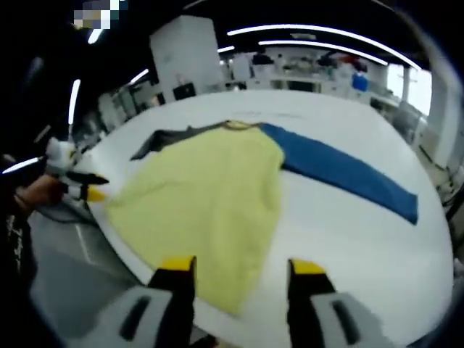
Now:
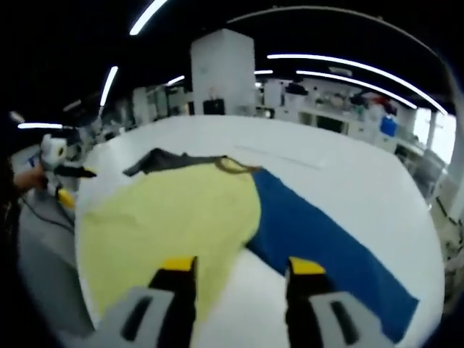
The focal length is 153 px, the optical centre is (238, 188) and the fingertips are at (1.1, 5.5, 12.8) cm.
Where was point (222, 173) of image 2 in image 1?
[232, 132]
